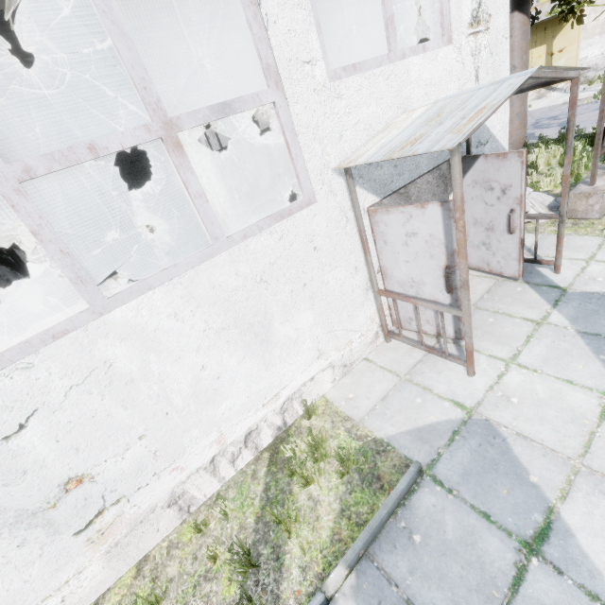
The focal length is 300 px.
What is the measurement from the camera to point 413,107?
4258 millimetres

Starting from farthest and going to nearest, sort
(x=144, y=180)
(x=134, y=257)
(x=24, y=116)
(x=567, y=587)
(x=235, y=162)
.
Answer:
1. (x=235, y=162)
2. (x=144, y=180)
3. (x=24, y=116)
4. (x=134, y=257)
5. (x=567, y=587)

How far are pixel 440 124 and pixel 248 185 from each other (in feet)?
31.2

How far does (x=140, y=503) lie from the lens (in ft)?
11.1

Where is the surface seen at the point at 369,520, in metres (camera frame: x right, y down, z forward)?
(0.69, 2.25, 3.12)

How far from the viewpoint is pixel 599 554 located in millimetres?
2412

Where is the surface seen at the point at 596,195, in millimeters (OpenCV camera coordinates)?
(6008, -2189, 6172)

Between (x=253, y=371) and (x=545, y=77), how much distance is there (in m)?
4.83

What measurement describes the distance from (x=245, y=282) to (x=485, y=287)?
4624 mm

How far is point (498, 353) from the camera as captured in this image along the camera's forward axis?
4.34 meters

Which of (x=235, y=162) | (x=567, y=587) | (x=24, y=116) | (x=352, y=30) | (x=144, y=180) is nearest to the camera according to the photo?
(x=567, y=587)

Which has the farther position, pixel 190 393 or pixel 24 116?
pixel 24 116

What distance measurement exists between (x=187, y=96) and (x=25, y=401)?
57.2ft

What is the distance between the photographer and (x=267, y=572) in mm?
3021

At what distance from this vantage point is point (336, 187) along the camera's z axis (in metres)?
3.98

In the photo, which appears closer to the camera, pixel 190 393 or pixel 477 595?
pixel 477 595

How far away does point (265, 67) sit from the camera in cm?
314

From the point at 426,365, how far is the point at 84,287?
4.38m

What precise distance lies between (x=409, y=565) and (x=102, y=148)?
14.8 ft

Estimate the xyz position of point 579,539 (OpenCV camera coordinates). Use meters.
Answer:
(2.30, 1.97, 2.52)

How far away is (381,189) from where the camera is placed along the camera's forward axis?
4473 millimetres

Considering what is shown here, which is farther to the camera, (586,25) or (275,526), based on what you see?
(586,25)

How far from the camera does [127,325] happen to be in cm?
289
